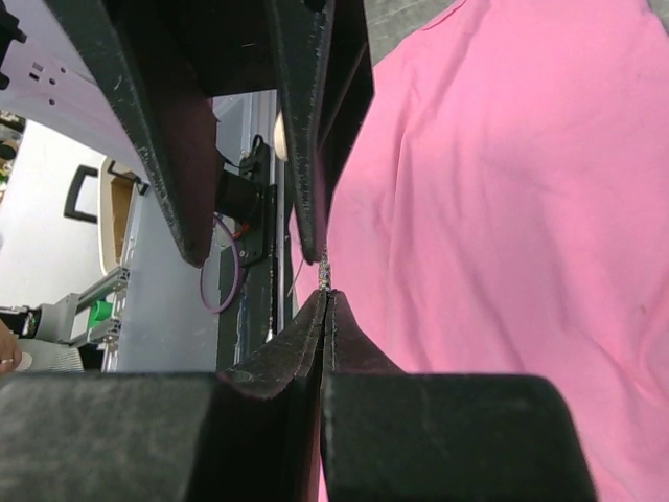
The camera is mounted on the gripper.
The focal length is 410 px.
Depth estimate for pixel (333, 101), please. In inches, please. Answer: 5.2 inches
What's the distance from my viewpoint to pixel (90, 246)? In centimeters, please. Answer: 165.6 centimeters
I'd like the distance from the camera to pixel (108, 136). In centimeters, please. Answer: 41.9 centimeters
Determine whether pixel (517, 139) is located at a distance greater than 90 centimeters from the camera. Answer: no
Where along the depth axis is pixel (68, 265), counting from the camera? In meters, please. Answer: 1.704 meters
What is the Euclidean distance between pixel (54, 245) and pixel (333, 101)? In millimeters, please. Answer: 2055 millimeters
